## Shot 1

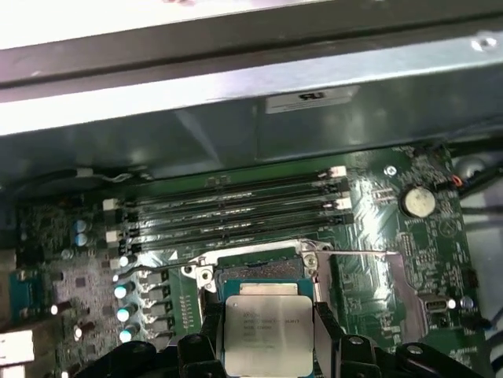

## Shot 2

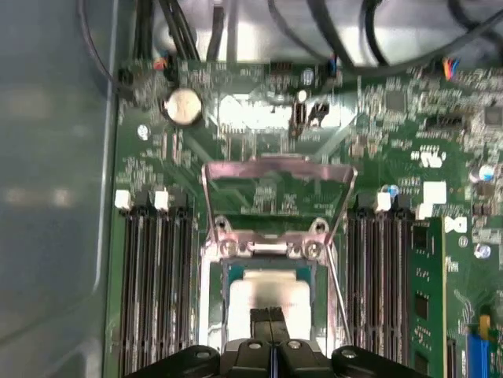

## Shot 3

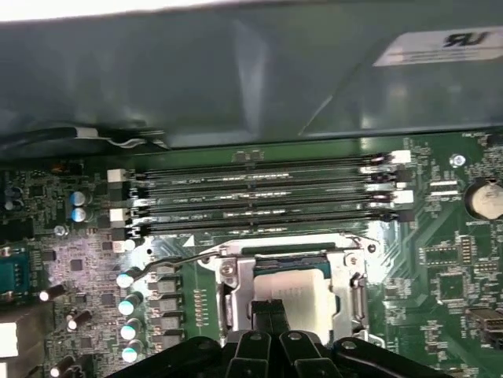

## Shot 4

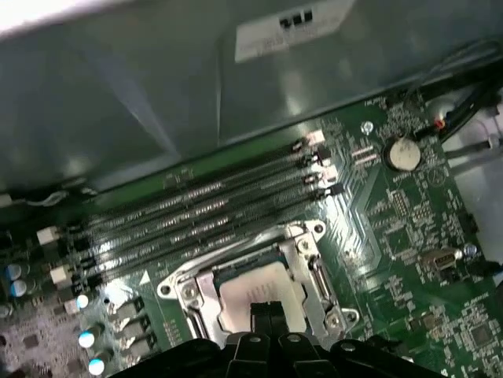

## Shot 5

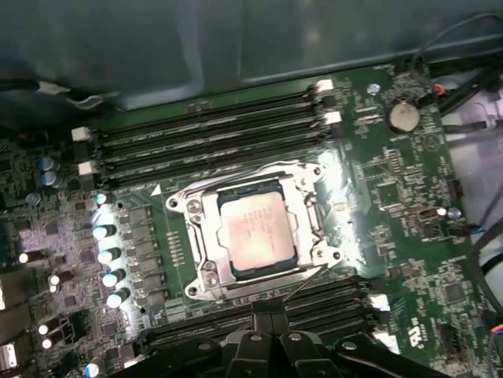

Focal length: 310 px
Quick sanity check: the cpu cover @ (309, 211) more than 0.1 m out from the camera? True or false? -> True
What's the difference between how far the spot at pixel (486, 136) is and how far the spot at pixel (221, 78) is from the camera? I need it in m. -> 0.046 m
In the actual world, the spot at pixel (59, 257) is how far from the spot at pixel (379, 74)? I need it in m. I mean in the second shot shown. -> 0.187 m
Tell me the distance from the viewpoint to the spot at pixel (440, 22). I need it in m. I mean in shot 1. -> 0.067 m
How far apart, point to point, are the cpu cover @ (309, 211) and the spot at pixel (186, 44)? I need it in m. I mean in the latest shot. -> 0.118 m
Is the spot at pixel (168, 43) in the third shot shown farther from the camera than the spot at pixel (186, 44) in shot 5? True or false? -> False
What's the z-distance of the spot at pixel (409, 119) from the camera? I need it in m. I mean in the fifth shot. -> 0.206 m
